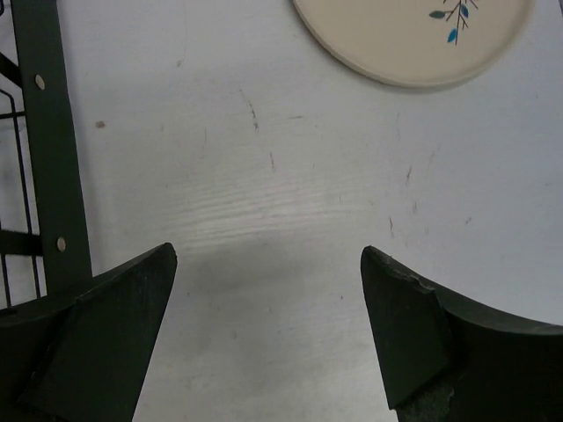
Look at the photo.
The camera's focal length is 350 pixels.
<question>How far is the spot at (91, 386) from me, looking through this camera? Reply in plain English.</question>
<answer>In this image, the depth of the spot at (91, 386) is roughly 0.086 metres.</answer>
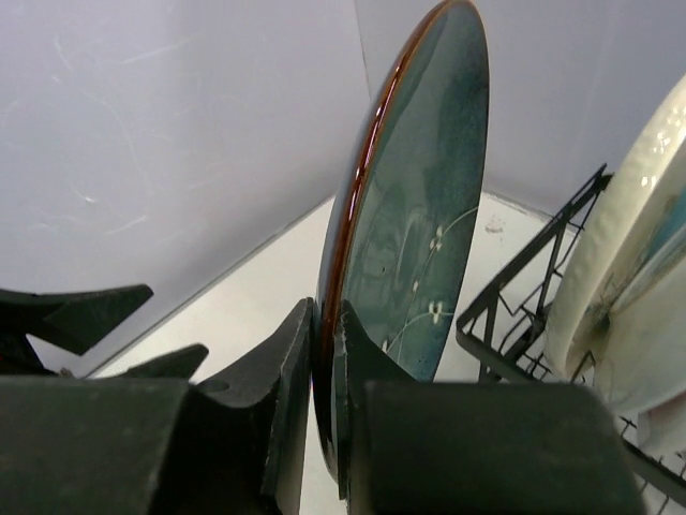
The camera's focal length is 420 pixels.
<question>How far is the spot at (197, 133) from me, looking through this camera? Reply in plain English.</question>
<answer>In this image, the depth of the spot at (197, 133) is roughly 0.602 metres.</answer>
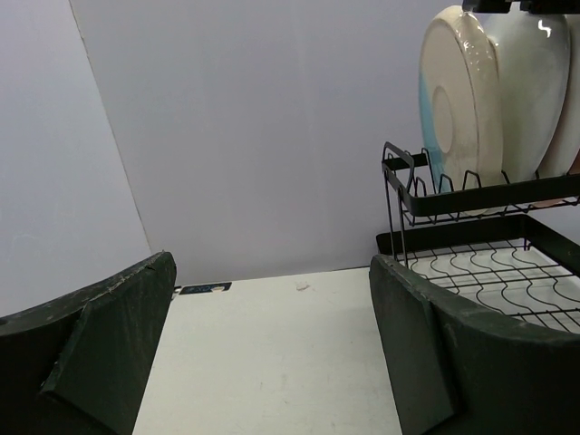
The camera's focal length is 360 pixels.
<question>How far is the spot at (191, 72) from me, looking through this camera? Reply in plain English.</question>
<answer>In this image, the depth of the spot at (191, 72) is roughly 0.646 metres.</answer>
